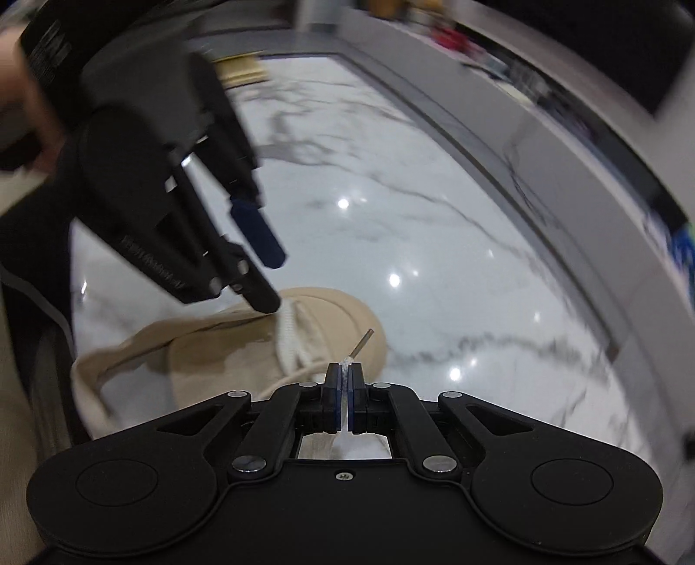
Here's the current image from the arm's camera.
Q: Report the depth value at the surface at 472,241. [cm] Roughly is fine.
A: 40 cm
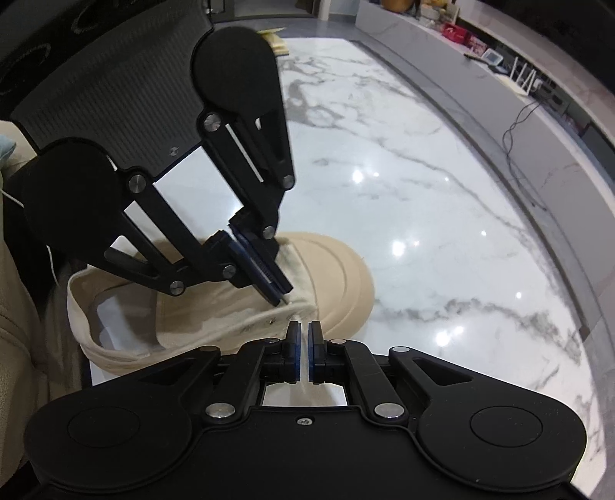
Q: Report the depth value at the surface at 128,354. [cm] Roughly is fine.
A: 15 cm
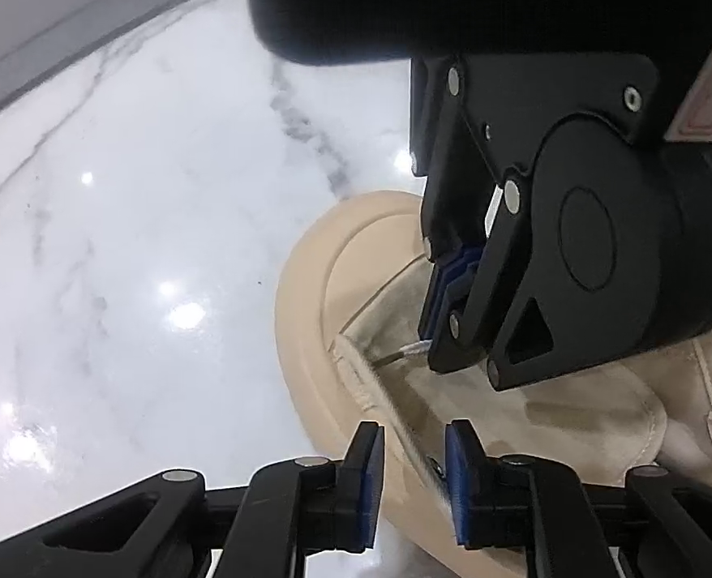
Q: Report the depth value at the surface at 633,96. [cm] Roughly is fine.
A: 8 cm
